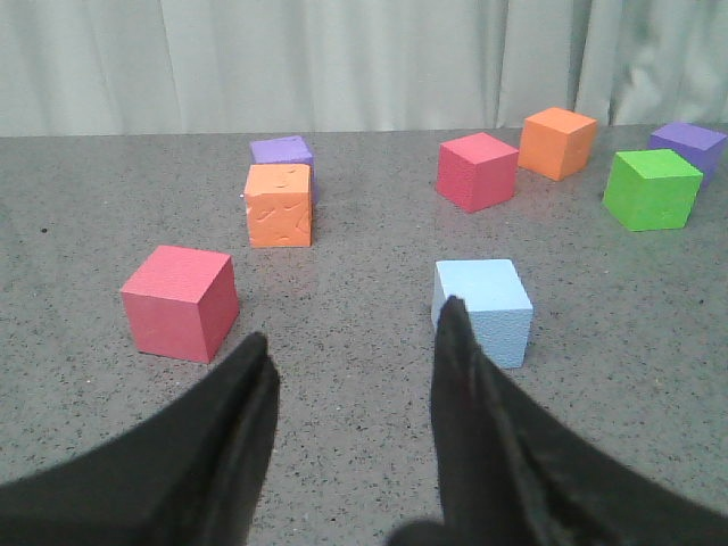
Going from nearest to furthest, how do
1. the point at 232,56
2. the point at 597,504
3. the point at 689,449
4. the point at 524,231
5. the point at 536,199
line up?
the point at 597,504, the point at 689,449, the point at 524,231, the point at 536,199, the point at 232,56

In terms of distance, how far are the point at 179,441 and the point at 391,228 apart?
20.11 inches

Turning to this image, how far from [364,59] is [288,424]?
20.45 inches

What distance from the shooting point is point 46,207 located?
61.7cm

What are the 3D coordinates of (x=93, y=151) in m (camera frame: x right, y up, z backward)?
(-0.354, 0.125, -0.735)

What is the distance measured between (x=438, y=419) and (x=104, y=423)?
33.2 centimetres

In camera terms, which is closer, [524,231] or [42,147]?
[524,231]

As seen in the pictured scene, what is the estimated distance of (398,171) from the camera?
0.689 metres

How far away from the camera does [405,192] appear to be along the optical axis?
643mm

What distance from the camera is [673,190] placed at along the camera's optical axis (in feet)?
1.801

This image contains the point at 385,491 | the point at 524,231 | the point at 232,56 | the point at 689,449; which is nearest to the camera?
the point at 385,491

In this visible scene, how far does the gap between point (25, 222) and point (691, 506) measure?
66.1 centimetres

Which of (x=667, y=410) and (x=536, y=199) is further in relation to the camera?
(x=536, y=199)

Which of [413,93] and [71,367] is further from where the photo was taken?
[413,93]

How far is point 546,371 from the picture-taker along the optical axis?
1.366 feet

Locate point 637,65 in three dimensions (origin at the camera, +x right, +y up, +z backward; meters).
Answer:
(0.373, 0.249, -0.770)

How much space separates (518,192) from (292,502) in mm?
434

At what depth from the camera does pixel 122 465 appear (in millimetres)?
70

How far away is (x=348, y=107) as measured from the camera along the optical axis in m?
0.777

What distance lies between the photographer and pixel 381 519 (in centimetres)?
32.4

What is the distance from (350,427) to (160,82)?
22.32 inches

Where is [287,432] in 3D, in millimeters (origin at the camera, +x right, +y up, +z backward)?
(-52, -123, -372)

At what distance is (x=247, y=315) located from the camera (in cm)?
46.9
